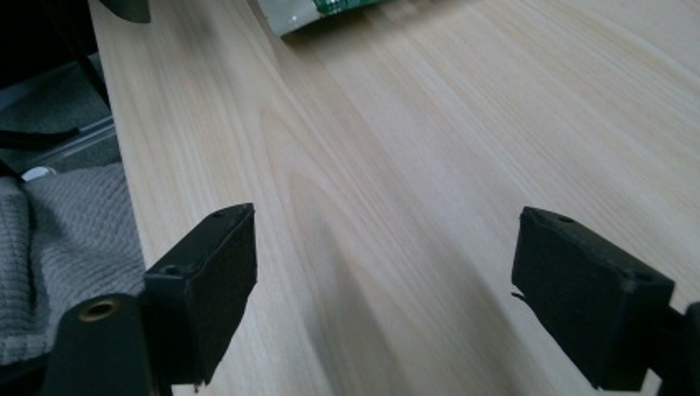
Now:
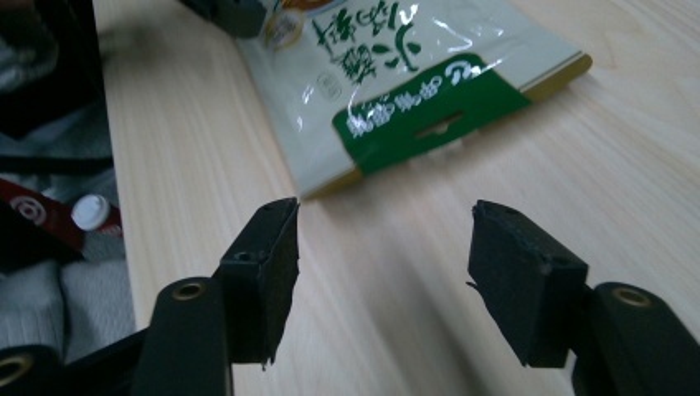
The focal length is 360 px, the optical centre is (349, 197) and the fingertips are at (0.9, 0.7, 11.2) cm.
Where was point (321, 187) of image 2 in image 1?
[295, 29]
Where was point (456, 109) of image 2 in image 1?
out of view
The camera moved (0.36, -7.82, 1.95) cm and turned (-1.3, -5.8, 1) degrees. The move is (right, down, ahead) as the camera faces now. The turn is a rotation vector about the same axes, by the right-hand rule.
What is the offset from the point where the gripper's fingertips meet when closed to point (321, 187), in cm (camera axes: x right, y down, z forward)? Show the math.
Match in image 1: (295, 29)
Lens distortion: small
With the camera's turn undone = (295, 29) rotated by (1.3, 5.8, -1) degrees = (328, 21)
Disparity in y = 21 - 187 = -166 px
Pixels from centre = 21 - 197 = -176 px
Depth = (focal length * move down - pixels from centre * move ahead) / disparity = (360 * (-7.82) - (-176) * 1.95) / (-166) = (-2815.2 - (-343.2)) / (-166) = -2472 / (-166) = 14.9 cm
Right of the camera = (x - centre x) * depth / focal length = (321 - 349) * 14.9 / 360 = -1.2 cm
Down from the camera = (y - centre y) * depth / focal length = (187 - 197) * 14.9 / 360 = -0.4 cm
From the fingertips = (right, down, depth) - fingertips = (-1.2, -0.4, 14.9) - (0.9, 0.7, 11.2) = (-2.1, -1.1, 3.7) cm
Would the fingertips close on that exact spot? no
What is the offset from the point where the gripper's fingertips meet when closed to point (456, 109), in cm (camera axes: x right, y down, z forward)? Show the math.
Match in image 1: out of view, so can't triangulate
Depth by eye ≈ 15.2 cm
Right of the camera = (x - centre x) * depth / focal length = (456 - 349) * 15.2 / 360 = 4.5 cm
Down from the camera = (y - centre y) * depth / focal length = (109 - 197) * 15.2 / 360 = -3.7 cm
From the fingertips = (right, down, depth) - fingertips = (4.5, -3.7, 15.2) - (0.9, 0.7, 11.2) = (3.6, -4.4, 4.0) cm
Would the fingertips close on that exact spot? no
